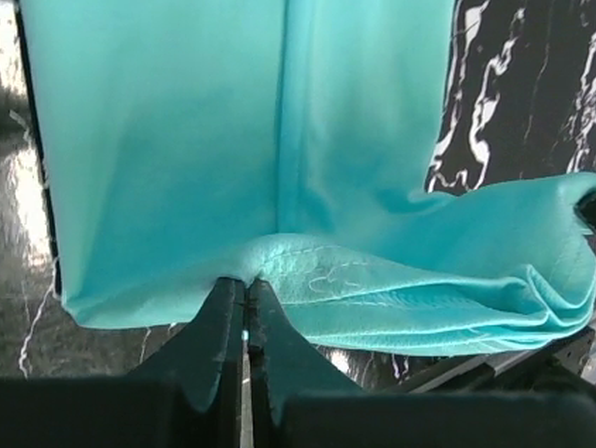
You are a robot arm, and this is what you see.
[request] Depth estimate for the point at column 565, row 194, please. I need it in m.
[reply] About 0.234 m
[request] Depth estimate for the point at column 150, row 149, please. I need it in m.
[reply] About 0.222 m
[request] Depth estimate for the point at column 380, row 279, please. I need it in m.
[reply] About 0.174 m
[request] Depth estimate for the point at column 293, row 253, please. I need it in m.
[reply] About 0.159 m
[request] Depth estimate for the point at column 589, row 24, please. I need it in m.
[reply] About 0.397 m
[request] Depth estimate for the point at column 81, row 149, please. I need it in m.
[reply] About 0.204 m
